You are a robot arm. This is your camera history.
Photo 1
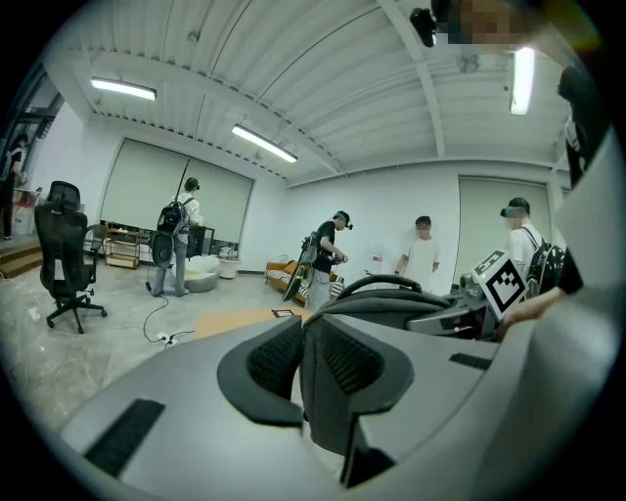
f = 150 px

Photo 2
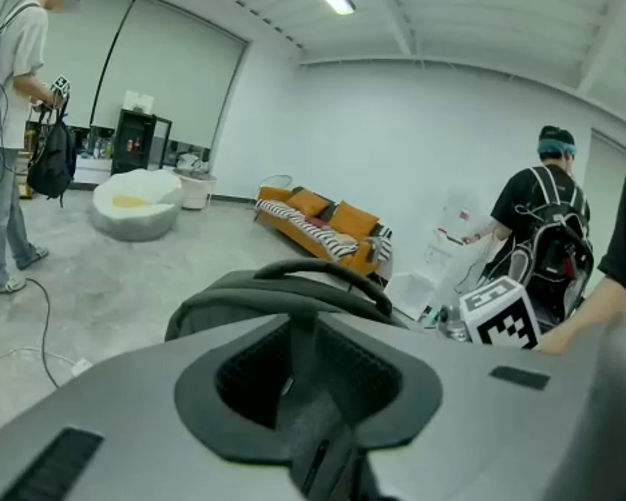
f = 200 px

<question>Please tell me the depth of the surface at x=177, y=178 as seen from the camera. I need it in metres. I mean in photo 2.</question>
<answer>1.63</answer>
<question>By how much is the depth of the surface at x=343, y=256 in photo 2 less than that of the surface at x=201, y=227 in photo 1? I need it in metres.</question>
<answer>0.71</answer>
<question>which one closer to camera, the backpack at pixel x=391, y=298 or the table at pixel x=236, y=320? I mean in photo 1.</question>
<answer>backpack</answer>
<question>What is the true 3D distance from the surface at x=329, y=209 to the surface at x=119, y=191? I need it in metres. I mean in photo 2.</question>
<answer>2.23</answer>
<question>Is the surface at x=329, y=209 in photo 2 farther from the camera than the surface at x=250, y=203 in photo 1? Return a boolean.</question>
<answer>false</answer>
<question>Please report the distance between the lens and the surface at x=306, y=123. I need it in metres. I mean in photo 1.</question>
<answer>1.75</answer>
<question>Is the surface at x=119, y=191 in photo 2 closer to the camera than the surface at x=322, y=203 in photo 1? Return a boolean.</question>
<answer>true</answer>
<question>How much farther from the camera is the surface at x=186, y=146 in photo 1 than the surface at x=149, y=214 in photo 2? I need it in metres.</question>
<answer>0.90</answer>
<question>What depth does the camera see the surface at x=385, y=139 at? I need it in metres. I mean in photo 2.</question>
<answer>1.97</answer>
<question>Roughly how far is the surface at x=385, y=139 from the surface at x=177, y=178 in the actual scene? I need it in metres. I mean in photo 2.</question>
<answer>2.24</answer>
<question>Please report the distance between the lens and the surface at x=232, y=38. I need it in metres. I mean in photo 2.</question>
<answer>1.70</answer>
